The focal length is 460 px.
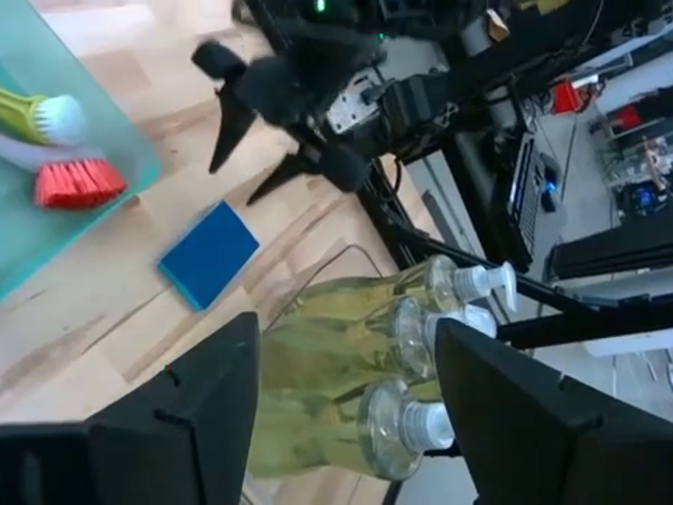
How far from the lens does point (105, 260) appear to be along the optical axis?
0.374 m

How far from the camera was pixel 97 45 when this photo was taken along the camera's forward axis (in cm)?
42.3

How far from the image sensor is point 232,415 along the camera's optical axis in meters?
0.078

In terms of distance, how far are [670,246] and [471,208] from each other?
323.3cm

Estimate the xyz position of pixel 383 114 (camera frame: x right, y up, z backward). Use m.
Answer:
(0.062, 0.183, -0.609)

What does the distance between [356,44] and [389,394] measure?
265 mm

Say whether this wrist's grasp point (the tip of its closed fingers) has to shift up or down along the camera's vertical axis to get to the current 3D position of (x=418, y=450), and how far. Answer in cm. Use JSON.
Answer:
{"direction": "down", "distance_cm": 9.8}

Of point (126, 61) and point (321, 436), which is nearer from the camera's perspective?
point (321, 436)

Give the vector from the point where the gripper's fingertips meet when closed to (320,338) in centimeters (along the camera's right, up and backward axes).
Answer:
(-1.8, -5.4, -27.8)

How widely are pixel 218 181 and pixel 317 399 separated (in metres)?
0.268

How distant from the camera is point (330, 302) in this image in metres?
0.437

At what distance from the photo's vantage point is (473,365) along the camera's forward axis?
0.286 ft

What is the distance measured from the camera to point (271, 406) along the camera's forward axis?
0.363 m

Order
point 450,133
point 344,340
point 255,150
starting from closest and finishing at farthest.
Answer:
point 344,340
point 255,150
point 450,133

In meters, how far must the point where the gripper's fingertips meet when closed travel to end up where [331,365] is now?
0.255

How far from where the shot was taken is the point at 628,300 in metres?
0.602

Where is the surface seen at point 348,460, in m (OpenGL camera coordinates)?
(0.007, -0.135, -0.293)

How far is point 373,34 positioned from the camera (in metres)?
0.360

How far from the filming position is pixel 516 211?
91.6 centimetres

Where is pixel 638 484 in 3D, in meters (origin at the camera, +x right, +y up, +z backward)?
(0.033, -0.025, -0.051)

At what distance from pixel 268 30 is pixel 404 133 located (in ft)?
0.805

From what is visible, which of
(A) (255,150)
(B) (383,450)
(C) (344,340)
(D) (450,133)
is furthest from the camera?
(D) (450,133)

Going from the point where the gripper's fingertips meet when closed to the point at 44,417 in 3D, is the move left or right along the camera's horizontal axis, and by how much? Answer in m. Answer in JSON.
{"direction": "left", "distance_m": 0.213}

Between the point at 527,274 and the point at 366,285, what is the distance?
59.4cm

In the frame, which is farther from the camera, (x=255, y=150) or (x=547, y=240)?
(x=547, y=240)

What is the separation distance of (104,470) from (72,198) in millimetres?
358
